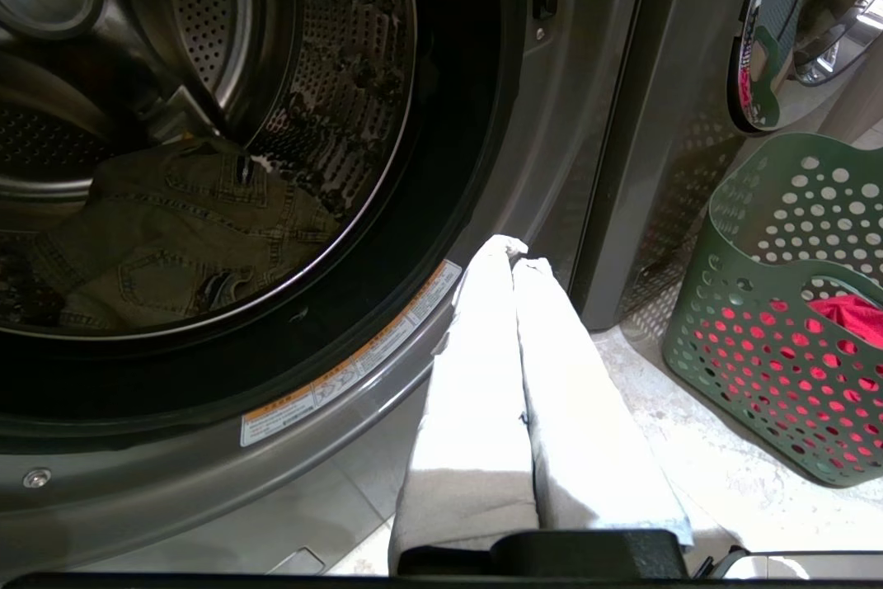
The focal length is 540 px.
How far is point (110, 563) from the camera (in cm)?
34.7
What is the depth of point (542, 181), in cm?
48.7
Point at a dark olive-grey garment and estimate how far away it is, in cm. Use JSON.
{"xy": [191, 231], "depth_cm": 55.3}
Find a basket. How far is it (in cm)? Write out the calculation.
Pixel: (818, 231)
Edge pixels: (825, 138), (825, 483)
Size in the image = 483 - 138 = 345 px
Actual size: about 45.6 cm
Depth = focal length * actual size / size in the image = 540 * 45.6 / 345 = 71.4 cm
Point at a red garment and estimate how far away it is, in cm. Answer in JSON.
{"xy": [847, 309], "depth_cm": 75.3}
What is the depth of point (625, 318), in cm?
89.1
